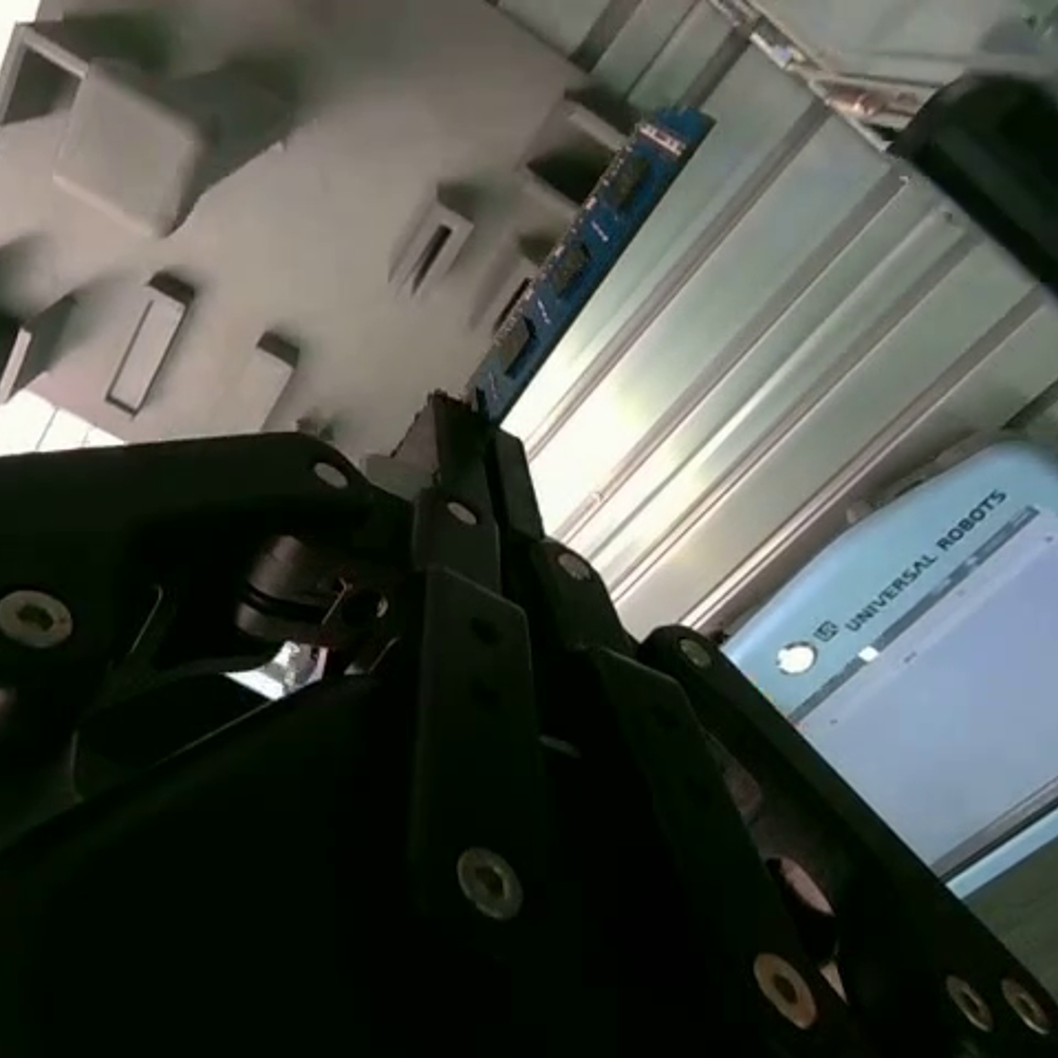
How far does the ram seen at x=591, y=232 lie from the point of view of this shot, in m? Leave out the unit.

0.158

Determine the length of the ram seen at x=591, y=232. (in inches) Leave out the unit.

2.5

